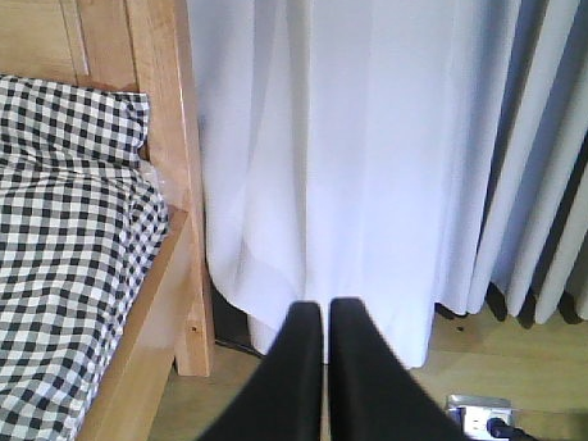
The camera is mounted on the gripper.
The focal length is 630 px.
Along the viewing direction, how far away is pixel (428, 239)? about 42.0 inches
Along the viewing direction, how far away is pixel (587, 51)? about 39.5 inches
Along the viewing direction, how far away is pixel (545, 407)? about 48.0 inches
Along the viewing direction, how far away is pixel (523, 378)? about 50.0 inches
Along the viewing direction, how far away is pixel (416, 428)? about 3.0 inches
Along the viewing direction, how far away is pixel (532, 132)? about 42.3 inches
